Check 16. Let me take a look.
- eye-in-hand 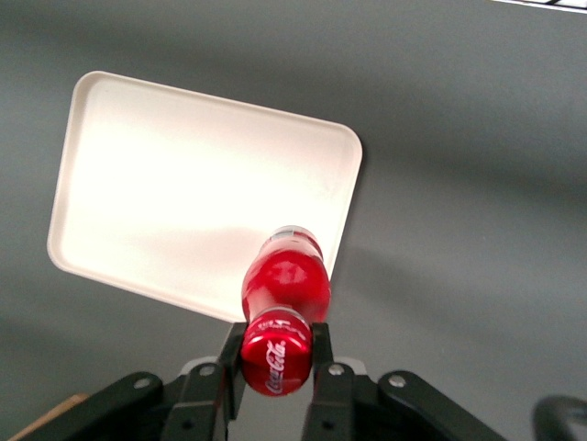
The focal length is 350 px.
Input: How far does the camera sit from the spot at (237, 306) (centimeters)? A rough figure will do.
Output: 46 cm
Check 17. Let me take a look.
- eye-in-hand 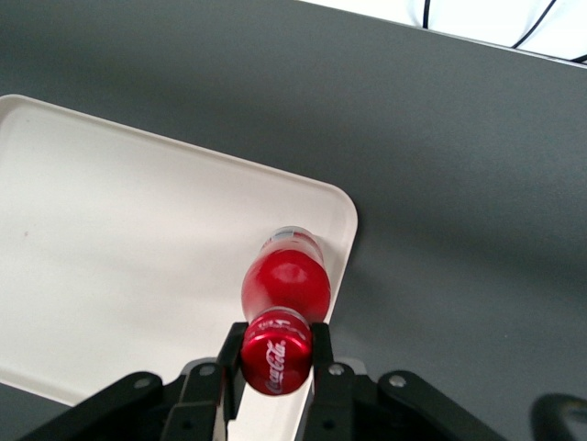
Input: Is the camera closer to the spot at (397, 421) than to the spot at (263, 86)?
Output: yep
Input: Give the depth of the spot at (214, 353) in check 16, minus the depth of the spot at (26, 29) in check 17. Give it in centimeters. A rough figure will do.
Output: 12 cm
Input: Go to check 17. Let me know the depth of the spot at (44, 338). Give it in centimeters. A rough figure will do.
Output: 34 cm
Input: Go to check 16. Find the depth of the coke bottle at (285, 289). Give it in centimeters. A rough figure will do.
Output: 18 cm
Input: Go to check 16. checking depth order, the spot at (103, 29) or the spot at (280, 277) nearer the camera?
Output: the spot at (280, 277)
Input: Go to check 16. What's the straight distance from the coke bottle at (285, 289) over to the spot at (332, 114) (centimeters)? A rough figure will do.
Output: 30 cm
